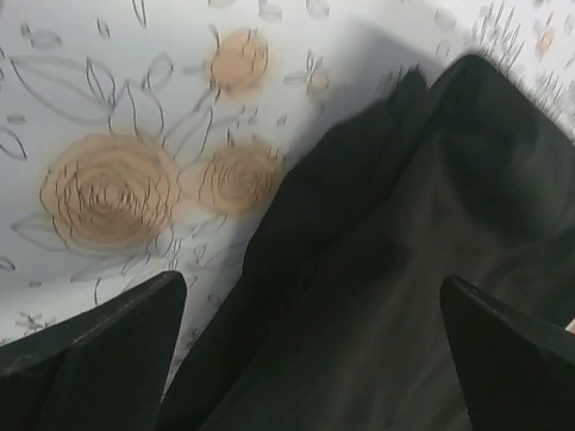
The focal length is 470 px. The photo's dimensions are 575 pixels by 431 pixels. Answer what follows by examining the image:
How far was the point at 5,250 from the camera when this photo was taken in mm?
138

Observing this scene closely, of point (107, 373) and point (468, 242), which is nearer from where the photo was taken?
point (107, 373)

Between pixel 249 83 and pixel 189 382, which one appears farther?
pixel 189 382

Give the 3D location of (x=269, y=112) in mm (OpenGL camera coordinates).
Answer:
(-6, 34, -156)

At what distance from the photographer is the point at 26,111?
4.91 inches

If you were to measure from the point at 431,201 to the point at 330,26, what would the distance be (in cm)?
6.7

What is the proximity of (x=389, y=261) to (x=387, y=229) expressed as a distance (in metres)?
0.013

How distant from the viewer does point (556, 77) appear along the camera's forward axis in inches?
8.51

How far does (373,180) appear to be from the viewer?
15.5 centimetres

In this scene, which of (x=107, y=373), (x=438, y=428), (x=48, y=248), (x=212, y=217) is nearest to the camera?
(x=107, y=373)

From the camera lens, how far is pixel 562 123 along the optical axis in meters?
0.234

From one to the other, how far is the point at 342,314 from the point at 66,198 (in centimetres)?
9.6

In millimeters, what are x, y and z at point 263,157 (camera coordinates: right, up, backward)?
(-8, 20, -163)

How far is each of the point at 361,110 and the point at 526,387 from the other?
114mm

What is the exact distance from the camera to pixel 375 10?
0.514 ft

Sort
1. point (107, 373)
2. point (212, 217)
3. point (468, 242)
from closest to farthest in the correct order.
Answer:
point (107, 373)
point (212, 217)
point (468, 242)

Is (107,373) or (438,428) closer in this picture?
(107,373)

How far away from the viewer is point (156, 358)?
12.6 centimetres

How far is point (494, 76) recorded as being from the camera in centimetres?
14.2

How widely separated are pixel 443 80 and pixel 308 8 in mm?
47

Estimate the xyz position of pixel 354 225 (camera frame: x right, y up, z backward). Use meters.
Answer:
(0.023, -0.003, -0.159)

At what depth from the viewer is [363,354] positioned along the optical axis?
0.593 ft

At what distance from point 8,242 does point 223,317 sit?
75 mm
